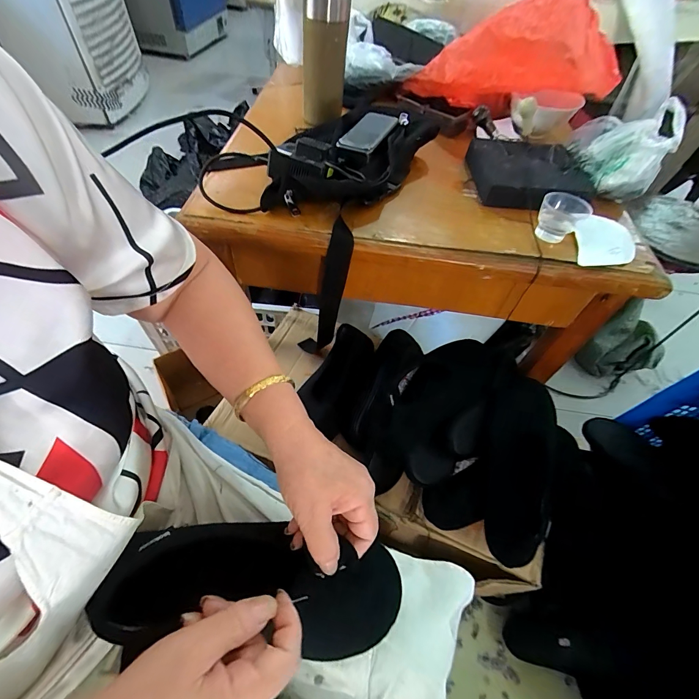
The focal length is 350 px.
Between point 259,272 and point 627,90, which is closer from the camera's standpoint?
point 259,272

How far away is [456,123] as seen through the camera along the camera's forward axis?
622 millimetres

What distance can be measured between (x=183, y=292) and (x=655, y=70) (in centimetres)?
105.6

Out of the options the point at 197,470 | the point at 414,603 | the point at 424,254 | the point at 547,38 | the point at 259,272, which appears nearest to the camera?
the point at 414,603

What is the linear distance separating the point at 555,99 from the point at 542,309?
1.374 ft

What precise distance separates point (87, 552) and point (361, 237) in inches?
15.86

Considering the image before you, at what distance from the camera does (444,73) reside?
0.623 meters

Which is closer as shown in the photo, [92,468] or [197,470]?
[92,468]

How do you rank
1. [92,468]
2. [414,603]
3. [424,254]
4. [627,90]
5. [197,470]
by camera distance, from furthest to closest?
[627,90], [424,254], [197,470], [414,603], [92,468]

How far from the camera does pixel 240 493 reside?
368 mm

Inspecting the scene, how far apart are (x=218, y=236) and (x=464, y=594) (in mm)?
496

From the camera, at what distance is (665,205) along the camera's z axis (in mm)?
858

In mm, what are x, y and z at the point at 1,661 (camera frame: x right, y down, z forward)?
(-207, 185, 194)

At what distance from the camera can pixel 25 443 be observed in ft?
0.571

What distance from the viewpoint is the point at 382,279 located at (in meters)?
0.496

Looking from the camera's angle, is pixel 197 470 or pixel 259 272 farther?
pixel 259 272

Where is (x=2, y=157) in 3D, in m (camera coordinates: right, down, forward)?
(-0.162, -0.089, 0.159)

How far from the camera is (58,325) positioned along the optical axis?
0.179 m

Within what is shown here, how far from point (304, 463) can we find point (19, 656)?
8.08 inches

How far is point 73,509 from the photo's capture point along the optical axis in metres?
0.192

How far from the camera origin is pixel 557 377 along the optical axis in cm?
106.1

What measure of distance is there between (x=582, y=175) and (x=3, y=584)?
2.443 feet

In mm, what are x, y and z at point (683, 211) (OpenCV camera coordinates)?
(756, -311, 844)
